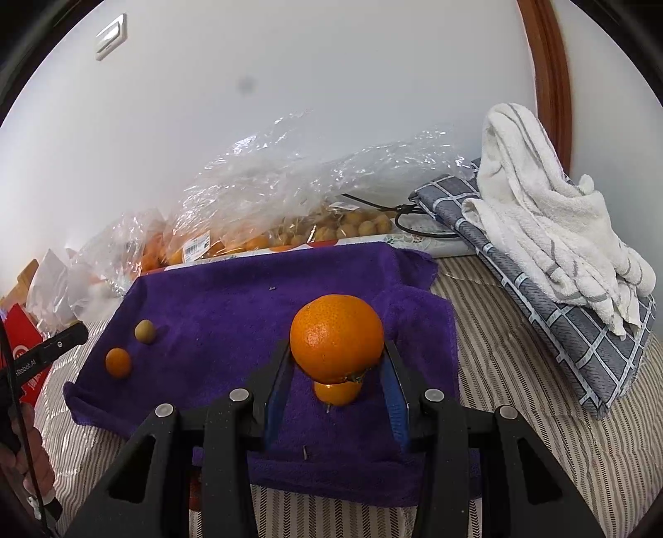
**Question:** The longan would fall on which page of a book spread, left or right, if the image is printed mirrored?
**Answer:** right

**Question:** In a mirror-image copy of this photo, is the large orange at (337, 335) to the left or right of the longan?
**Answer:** left

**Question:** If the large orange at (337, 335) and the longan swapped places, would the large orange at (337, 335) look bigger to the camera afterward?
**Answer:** no

